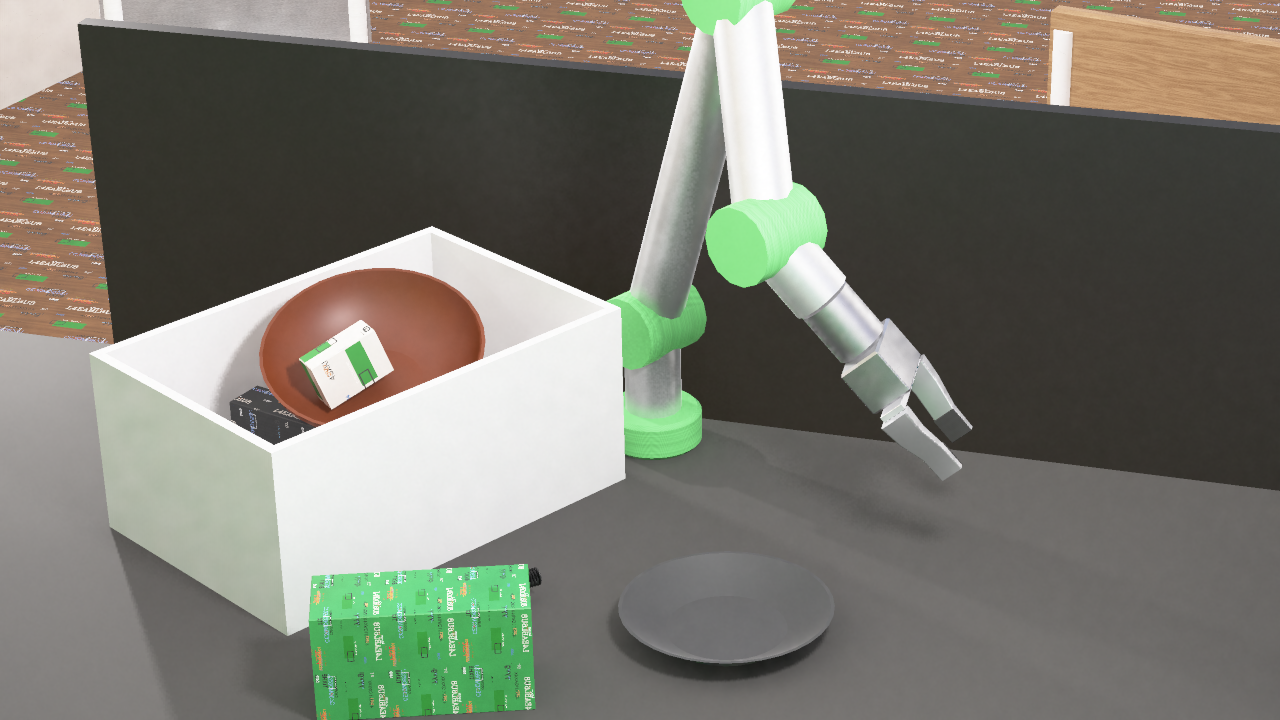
> Depth estimate for the point at <1267, 35>, please. (Unit: meters) No need to be exact. Leave out the unit.
6.3
> Depth estimate for the point at <257, 606>, please. (Unit: meters) No need to be exact. Leave out the unit.
2.3
> Depth estimate for the bowl seen at <401, 321>, please. (Unit: meters) No need to be exact. Leave out the unit.
2.5
> Depth estimate for the box seen at <422, 642>, please. (Unit: meters) No need to be exact. Leave out the unit.
2.2
